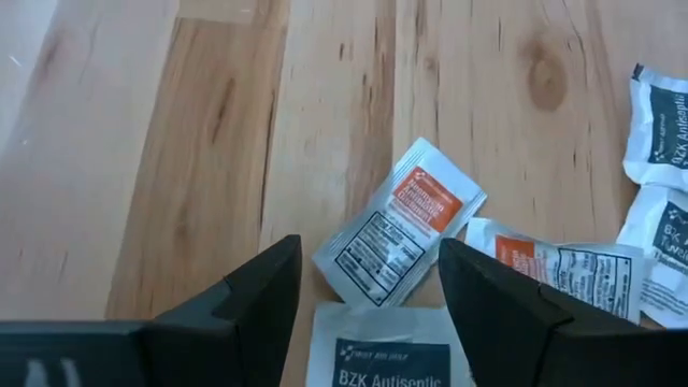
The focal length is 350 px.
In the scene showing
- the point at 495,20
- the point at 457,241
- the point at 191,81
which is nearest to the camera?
the point at 457,241

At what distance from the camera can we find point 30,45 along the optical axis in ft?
0.408

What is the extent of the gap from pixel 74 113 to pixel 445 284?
0.136 meters

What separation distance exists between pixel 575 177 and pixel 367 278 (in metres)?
0.090

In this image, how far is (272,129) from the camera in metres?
0.126

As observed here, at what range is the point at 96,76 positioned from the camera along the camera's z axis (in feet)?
0.406

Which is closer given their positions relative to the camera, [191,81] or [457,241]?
[457,241]

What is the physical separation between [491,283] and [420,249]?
42mm

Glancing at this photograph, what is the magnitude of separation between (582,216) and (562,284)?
2.8 centimetres

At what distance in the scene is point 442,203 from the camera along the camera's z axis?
0.406ft

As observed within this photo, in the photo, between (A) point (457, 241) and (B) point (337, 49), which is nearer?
(A) point (457, 241)

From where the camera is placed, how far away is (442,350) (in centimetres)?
10.9

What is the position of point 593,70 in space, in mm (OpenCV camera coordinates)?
(106, -54, 148)

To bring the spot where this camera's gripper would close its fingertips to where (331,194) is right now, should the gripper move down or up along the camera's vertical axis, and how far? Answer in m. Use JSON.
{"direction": "up", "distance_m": 0.020}

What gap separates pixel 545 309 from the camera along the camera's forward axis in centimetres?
6.4

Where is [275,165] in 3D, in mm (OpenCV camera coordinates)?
(-25, -11, 122)

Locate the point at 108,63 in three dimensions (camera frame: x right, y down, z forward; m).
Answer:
(-0.087, -0.048, 0.126)

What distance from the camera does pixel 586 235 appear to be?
12.7 centimetres

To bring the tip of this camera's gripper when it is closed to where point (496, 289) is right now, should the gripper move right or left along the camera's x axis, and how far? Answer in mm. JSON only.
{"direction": "right", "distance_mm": 23}

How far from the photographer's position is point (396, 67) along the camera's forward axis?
5.43 inches

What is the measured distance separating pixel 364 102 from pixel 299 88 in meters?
0.025

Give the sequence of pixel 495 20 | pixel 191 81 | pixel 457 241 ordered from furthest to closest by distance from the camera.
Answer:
pixel 495 20 > pixel 191 81 > pixel 457 241

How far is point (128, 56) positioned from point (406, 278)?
12.8cm

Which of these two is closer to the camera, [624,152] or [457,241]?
[457,241]

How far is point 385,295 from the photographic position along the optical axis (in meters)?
0.112

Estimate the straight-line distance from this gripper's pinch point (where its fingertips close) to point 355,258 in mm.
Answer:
9

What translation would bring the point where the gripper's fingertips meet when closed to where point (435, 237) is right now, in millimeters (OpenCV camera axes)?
(21, -5, 10)
